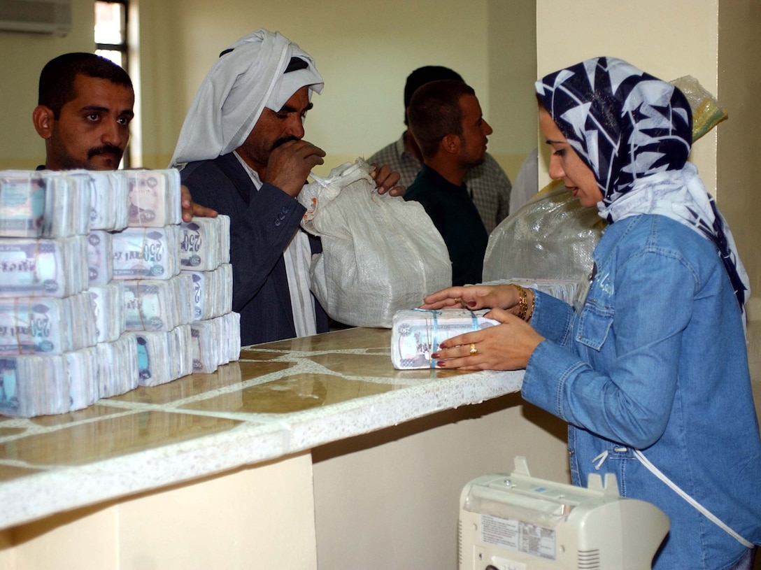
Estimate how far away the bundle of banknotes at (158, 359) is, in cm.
172.8
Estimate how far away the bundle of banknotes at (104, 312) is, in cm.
159.1
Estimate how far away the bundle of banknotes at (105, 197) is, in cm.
159.4
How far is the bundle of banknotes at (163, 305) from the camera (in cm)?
169.1
